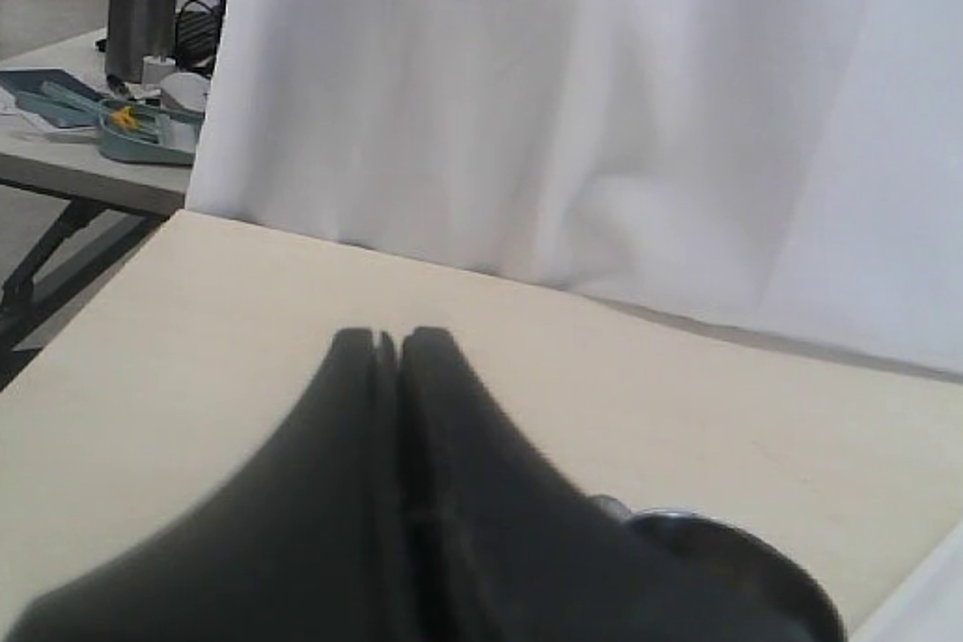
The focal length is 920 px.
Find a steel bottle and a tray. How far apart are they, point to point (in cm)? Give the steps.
Steel bottle: at (139, 6), depth ≈ 114.9 cm
Tray: at (954, 607), depth ≈ 44.8 cm
Difference across the image ≈ 73.6 cm
Depth difference = 114.9 - 44.8 = 70.1 cm
Distance = √(difference across the image² + depth difference²) = √(73.6² + 70.1²) = 101.6 cm
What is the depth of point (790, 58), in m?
0.636
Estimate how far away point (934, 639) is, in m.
0.426
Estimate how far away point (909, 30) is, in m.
0.625
